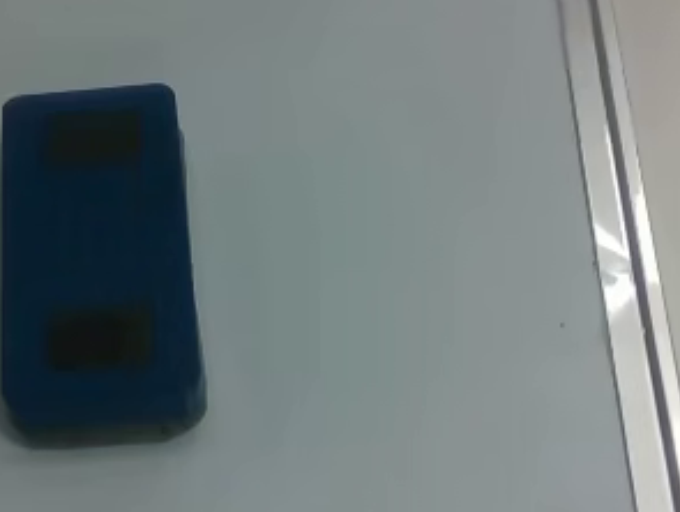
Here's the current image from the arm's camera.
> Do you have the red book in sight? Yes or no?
no
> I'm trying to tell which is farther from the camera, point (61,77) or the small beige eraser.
No small beige eraser in view, so I can't say.
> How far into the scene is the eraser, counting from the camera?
roughly 394 mm
